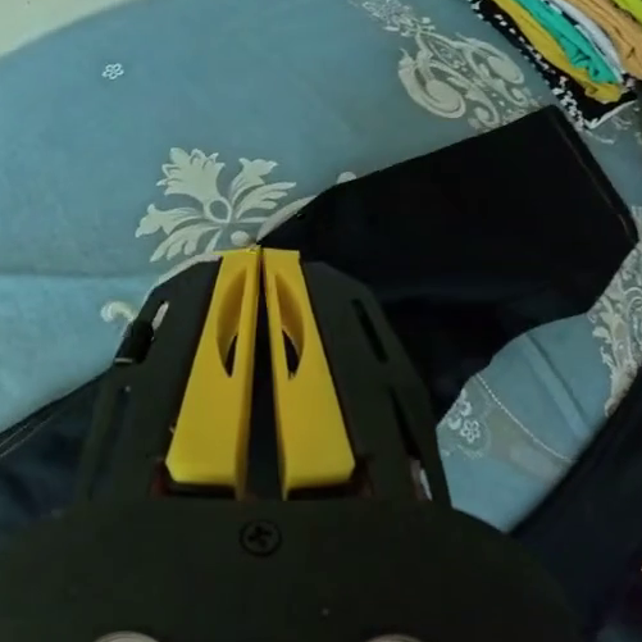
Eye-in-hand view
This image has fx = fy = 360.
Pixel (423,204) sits 28.0 cm from the camera.
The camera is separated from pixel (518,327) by 28.5 cm.
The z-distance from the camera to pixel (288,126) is 27.4 cm.
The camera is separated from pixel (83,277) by 21.6 cm.
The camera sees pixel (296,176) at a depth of 26.7 cm.
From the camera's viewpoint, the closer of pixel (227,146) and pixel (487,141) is pixel (227,146).
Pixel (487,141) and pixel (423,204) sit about 12.5 cm from each other.
